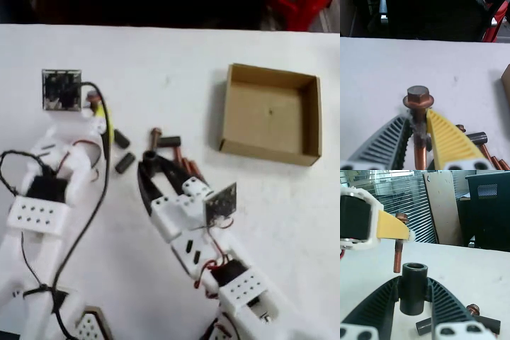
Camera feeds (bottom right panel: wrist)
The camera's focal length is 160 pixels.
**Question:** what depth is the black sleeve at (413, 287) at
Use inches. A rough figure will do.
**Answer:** 5 inches

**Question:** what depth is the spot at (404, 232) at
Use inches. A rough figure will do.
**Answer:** 7 inches

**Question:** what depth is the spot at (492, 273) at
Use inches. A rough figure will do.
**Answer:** 13 inches

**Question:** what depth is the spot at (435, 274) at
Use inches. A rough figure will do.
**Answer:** 14 inches

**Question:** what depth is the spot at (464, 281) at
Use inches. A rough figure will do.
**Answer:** 13 inches

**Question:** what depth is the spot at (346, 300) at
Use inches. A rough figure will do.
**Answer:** 12 inches

